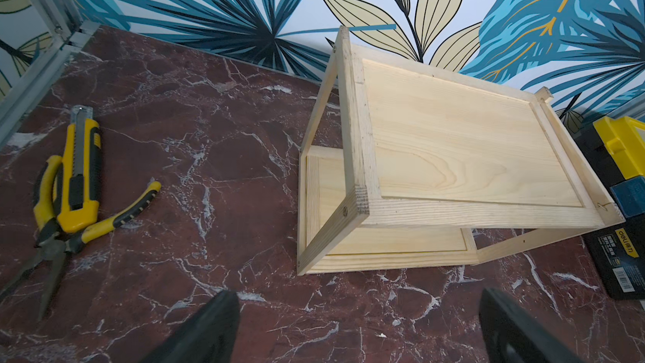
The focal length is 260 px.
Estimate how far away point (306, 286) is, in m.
0.344
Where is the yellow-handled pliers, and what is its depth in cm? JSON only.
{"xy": [56, 248], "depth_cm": 26.5}
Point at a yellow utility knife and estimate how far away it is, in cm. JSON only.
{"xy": [79, 182], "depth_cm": 29.2}
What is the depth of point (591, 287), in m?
0.539
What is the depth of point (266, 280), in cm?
33.0
